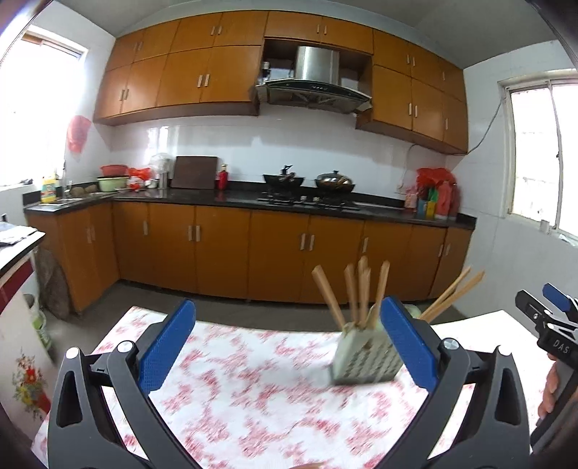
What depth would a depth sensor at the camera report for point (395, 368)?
0.31 metres.
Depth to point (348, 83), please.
1.68 metres.
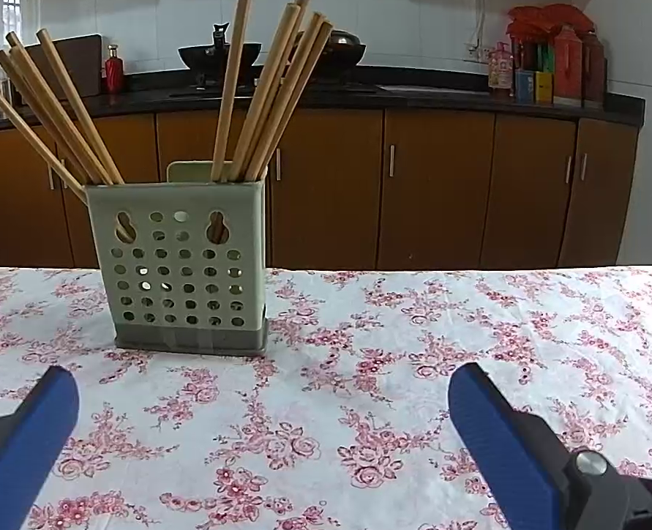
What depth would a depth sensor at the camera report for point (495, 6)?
1.77 metres.
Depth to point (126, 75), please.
1.74 metres.
